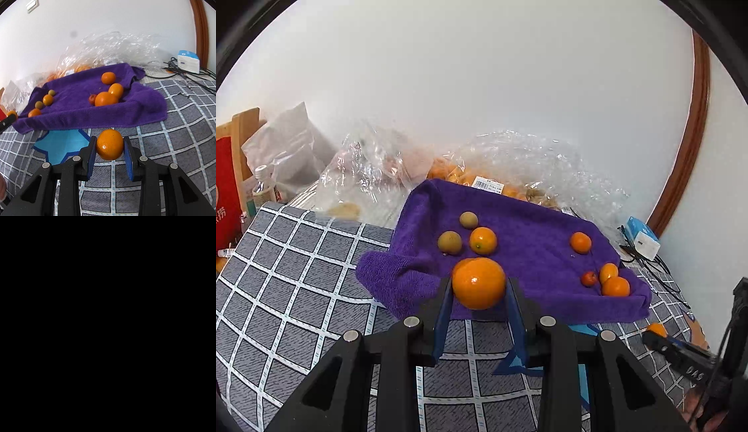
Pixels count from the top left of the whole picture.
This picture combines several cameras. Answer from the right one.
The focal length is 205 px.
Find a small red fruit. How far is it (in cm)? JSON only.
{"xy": [589, 278], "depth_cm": 24.7}
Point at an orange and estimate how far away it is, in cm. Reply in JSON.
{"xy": [479, 283], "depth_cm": 10.6}
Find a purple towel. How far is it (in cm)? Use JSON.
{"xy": [525, 266], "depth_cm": 25.6}
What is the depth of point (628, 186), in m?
0.50
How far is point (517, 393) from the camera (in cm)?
12.1
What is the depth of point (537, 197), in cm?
40.9
